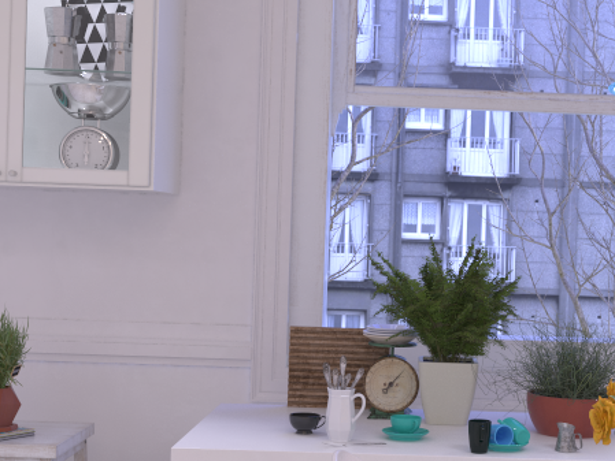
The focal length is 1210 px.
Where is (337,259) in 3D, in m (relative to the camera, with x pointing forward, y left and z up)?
(7.22, -0.18, -0.17)

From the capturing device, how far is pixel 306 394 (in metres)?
3.56

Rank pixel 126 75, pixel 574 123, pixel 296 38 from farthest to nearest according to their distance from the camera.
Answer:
pixel 574 123 > pixel 296 38 > pixel 126 75

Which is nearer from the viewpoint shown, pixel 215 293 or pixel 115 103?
pixel 115 103

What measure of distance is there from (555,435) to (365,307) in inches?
161

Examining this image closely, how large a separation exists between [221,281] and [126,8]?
2.97 ft

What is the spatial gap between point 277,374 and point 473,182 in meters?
3.51

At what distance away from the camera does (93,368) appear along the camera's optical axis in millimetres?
3939

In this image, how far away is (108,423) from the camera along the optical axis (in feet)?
12.9

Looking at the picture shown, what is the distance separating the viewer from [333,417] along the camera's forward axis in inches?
118

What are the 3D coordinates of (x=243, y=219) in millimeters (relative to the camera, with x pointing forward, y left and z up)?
(3897, 200, 34)

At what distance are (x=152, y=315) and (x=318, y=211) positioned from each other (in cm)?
62

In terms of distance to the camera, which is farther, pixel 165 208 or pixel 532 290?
pixel 532 290

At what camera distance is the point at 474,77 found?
398 centimetres

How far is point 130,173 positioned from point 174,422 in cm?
87

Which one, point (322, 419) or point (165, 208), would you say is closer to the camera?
point (322, 419)

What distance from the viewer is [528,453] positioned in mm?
2883

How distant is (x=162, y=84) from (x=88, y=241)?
0.63m

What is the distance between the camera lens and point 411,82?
4.00 m

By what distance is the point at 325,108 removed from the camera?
12.8 feet

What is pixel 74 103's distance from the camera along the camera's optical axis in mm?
3540

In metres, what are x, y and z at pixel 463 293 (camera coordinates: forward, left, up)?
(3.26, -0.42, -0.17)

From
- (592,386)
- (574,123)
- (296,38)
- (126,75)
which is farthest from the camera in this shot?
(574,123)
